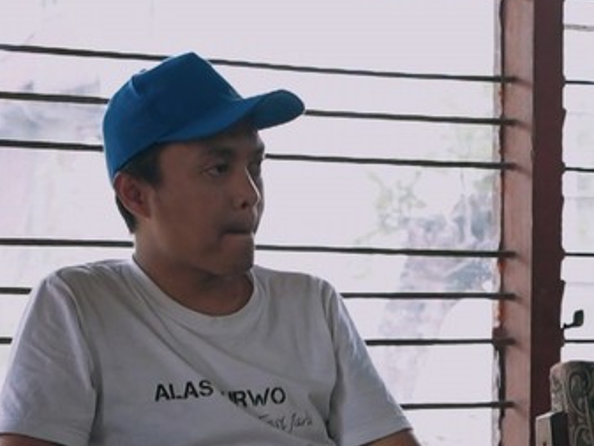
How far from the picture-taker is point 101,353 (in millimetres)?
2906

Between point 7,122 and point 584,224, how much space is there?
147cm

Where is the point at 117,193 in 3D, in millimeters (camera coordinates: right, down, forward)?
(-312, -52, 3114)

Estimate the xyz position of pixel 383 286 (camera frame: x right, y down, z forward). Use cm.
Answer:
(20, 15, 417)

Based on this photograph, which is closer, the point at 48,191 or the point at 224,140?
the point at 224,140

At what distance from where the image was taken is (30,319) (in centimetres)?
289

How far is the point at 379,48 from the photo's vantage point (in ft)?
13.7

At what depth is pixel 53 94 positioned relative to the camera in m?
3.78

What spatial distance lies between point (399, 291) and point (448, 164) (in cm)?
31

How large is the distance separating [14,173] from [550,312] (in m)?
1.33

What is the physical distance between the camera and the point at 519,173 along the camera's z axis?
4.29 metres

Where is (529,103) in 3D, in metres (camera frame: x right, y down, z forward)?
(0.54, -0.28, 4.28)

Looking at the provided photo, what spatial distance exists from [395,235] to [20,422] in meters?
1.58

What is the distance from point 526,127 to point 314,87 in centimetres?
54

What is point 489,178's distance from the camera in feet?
14.2

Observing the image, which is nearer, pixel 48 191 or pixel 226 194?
pixel 226 194

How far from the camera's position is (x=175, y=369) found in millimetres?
2932

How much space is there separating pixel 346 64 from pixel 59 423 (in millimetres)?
1582

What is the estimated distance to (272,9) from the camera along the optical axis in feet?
13.3

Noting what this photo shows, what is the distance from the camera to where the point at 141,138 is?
301cm
